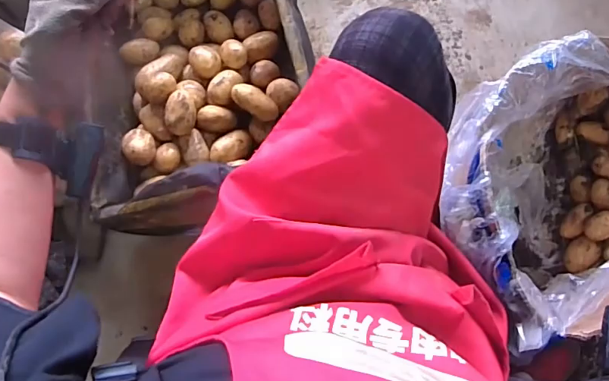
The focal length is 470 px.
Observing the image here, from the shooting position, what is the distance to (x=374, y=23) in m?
0.466

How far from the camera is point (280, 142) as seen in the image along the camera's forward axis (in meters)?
0.508

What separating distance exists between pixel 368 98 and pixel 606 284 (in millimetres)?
493

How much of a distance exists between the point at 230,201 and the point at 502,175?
51.4 cm

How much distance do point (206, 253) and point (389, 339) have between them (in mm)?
221

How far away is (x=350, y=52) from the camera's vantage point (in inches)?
18.62

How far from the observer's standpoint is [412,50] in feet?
1.501

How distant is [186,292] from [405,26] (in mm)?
377

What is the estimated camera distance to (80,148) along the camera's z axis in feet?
1.265

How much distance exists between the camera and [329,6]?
0.987 m

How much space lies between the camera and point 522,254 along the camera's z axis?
2.737 ft

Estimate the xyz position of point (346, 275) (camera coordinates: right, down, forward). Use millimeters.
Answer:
(41, 81, 440)

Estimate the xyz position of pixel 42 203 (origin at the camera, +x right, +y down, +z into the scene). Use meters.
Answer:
(-0.226, 0.017, 0.361)

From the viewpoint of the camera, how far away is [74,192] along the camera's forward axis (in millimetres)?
384

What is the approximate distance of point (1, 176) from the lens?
330mm

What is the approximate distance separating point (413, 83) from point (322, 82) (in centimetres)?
9.8

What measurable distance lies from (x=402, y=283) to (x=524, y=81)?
38.6cm

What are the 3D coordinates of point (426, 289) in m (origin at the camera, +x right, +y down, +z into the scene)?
(0.127, 0.104, 0.466)
